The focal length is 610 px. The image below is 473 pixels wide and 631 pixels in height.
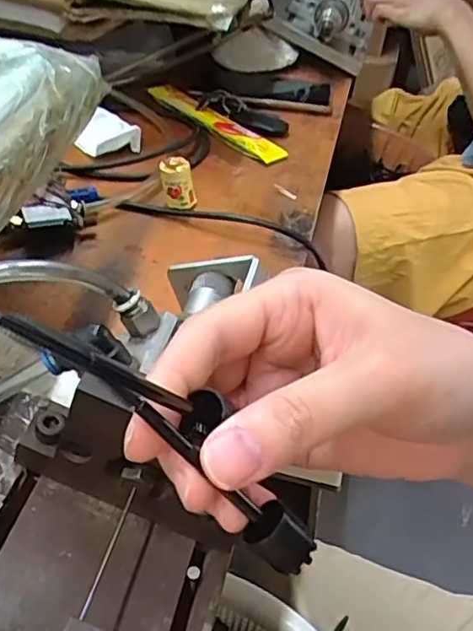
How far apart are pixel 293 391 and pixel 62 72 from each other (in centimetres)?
26.9

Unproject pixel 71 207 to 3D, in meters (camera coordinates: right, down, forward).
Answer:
(-0.132, -0.086, 0.484)

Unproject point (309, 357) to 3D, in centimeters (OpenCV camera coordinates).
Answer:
(2.5, 1.4, 20.6)

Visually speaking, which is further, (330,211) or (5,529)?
(330,211)

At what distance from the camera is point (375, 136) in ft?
3.891

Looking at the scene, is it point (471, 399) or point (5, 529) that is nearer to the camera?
point (471, 399)

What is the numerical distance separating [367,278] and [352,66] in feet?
0.951

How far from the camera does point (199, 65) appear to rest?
2.468ft

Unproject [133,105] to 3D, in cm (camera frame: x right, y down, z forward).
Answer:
(-11.1, -22.6, 66.1)

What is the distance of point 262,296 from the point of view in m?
0.192

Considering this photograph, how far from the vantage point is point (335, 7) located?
2.558 ft

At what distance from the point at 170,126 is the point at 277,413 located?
532 millimetres

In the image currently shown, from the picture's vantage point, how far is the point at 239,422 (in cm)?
16.2

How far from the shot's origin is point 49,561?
24.4 centimetres

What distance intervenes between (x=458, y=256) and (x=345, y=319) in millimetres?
612

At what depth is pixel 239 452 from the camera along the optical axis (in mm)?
157

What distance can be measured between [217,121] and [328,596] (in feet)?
1.546

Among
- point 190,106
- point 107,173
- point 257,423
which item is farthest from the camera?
point 190,106

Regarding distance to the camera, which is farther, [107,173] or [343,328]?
[107,173]

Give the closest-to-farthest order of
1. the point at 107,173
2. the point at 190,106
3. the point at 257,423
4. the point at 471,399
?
the point at 257,423, the point at 471,399, the point at 107,173, the point at 190,106

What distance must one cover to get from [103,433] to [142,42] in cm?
59.4

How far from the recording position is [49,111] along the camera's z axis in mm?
316

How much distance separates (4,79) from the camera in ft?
1.039
